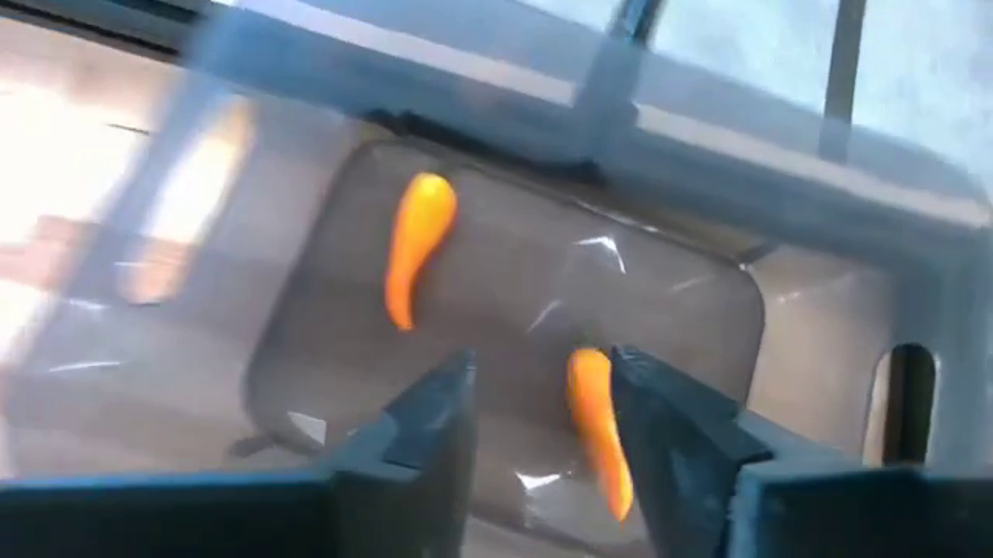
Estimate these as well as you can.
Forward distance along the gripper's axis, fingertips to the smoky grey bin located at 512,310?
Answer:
7.5 cm
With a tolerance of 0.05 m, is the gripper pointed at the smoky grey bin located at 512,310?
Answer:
Yes
